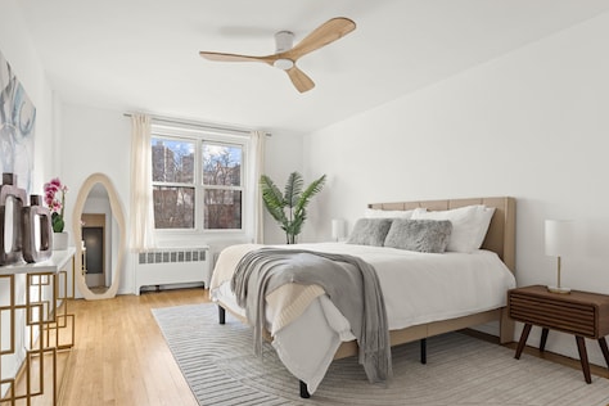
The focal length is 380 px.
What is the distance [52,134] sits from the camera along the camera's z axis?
4.46 meters

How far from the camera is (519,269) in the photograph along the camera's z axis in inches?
125

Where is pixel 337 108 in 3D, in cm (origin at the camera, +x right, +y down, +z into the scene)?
(45, -126, 513)

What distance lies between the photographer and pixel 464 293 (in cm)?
277

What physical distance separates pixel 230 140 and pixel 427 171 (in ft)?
10.9

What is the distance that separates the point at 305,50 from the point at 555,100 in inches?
79.9

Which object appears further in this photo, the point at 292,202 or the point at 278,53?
the point at 292,202

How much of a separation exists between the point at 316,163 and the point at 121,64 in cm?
331

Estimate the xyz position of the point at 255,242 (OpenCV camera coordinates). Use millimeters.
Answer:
(-771, 631, 6042)

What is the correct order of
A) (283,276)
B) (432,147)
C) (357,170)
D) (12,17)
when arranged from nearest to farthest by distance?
1. (283,276)
2. (12,17)
3. (432,147)
4. (357,170)

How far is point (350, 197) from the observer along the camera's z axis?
18.0 ft

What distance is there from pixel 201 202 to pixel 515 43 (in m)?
4.58

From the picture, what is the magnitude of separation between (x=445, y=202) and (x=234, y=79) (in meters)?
2.52

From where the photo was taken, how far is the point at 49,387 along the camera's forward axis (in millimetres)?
2409

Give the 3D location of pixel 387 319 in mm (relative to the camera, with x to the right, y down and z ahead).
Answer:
(536, 749, 2376)

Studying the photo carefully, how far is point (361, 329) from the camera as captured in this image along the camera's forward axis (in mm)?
2236

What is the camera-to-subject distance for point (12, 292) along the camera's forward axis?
6.07ft

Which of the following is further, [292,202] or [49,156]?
[292,202]

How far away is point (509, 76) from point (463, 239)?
1.52 m

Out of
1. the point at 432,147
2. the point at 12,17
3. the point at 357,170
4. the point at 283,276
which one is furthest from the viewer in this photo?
the point at 357,170

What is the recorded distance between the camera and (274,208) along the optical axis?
19.4 feet

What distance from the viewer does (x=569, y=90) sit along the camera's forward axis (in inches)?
113

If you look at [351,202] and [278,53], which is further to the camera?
[351,202]
